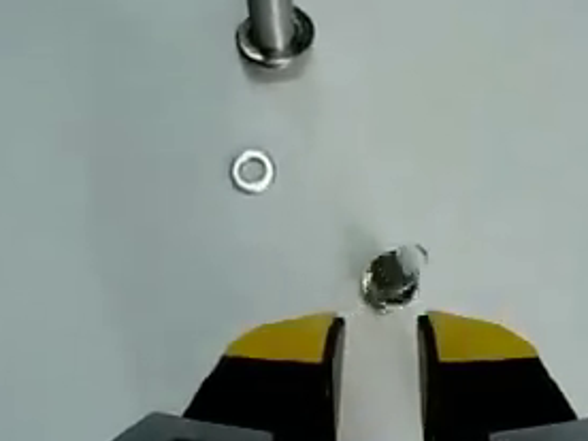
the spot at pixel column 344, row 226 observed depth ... 18.0 cm
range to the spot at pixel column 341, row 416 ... 15.9 cm
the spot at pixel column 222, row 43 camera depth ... 21.1 cm
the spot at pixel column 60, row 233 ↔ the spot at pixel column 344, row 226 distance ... 12.7 cm
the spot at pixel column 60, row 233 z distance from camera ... 18.7 cm
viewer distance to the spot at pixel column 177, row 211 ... 18.6 cm
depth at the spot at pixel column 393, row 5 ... 21.2 cm
